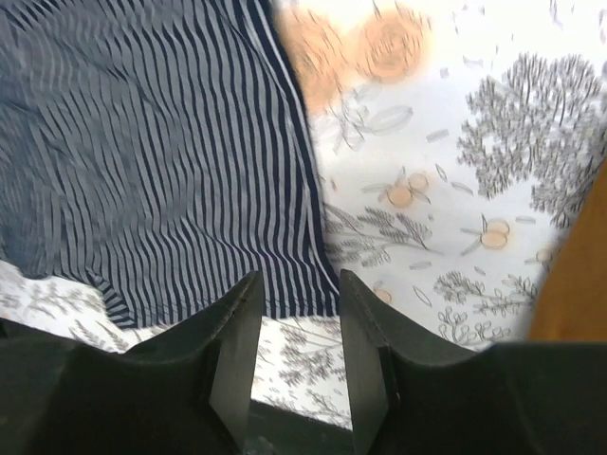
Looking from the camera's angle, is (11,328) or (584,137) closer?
(584,137)

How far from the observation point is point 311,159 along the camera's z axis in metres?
0.192

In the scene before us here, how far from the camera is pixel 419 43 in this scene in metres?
0.154

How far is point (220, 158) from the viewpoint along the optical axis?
21.3 centimetres

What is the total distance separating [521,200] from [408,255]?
0.189 ft

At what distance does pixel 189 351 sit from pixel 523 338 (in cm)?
17.9

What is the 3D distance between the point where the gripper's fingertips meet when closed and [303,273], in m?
0.073

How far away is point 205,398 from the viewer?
6.5 cm

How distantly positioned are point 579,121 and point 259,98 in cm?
14.1

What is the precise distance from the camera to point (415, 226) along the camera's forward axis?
0.185m

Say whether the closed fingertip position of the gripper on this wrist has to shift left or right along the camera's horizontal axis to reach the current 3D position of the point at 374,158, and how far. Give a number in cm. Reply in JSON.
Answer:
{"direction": "right", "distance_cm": 3.5}

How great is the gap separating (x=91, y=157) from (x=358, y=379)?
23.9 centimetres

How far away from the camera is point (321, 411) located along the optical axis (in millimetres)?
265

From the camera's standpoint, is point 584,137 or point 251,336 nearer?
point 251,336

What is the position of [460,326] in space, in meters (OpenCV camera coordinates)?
(0.083, 0.050, 0.197)

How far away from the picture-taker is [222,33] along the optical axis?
0.183 metres

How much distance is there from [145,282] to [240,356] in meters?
0.210

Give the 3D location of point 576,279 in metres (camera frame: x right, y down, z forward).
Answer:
(0.110, 0.019, 0.148)

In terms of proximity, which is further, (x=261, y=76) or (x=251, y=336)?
(x=261, y=76)

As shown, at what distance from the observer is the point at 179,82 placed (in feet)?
0.667

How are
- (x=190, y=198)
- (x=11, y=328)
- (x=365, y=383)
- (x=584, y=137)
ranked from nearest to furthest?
(x=365, y=383), (x=584, y=137), (x=190, y=198), (x=11, y=328)

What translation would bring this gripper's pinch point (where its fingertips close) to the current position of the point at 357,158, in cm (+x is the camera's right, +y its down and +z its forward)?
(2.8, -5.5, 3.4)

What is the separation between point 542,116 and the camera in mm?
148

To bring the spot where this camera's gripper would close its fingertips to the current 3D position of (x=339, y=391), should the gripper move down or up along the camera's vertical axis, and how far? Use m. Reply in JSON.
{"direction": "down", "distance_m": 0.088}

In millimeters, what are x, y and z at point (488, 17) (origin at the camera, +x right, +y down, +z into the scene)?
(71, -83, 142)

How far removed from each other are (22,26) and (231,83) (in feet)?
0.496

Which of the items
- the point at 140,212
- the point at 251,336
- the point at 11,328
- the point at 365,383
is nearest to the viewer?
the point at 365,383
